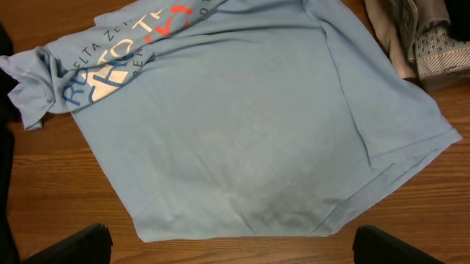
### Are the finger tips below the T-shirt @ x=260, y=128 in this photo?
Yes.

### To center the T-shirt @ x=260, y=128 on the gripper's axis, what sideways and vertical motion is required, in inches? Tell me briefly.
It's 1.5 in to the right and 2.5 in down.

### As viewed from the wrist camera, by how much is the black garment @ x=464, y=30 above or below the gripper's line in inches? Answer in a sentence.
The up/down move of the end effector in its own frame that lines it up with the black garment @ x=464, y=30 is 2.6 in up.

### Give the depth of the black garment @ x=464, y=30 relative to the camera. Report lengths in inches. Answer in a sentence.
Relative to the camera, the black garment @ x=464, y=30 sits at a depth of 9.1 in.

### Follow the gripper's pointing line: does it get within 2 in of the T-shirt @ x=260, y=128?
No

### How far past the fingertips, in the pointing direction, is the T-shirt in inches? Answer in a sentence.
Only counting the approach direction, the T-shirt is forward of the fingertip plane by 10.7 in.

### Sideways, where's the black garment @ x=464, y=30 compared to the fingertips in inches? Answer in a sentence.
Measured sideways from the fingers, the position of the black garment @ x=464, y=30 is 8.2 in to the right.

